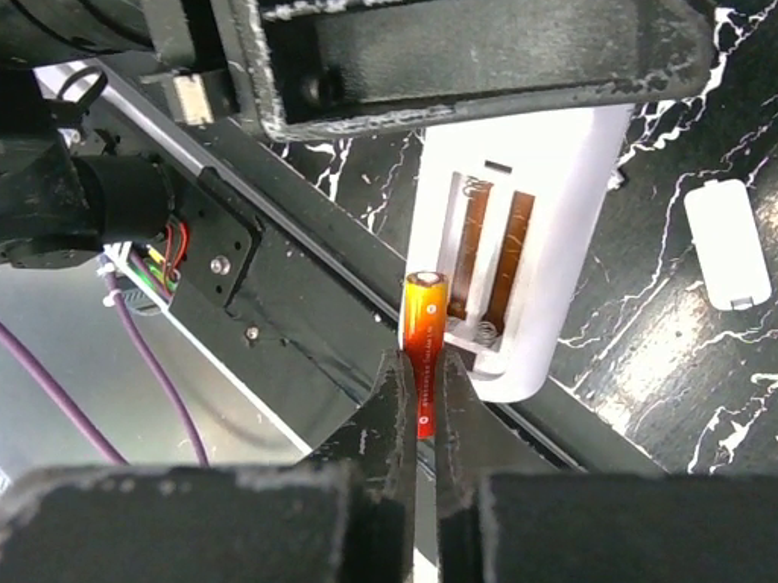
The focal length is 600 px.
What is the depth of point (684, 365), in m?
0.309
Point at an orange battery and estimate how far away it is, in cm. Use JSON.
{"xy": [426, 316], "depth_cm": 13.5}
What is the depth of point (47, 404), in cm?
58.8
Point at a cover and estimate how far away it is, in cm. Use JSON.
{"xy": [731, 237], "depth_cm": 28.4}
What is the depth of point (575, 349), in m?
0.334
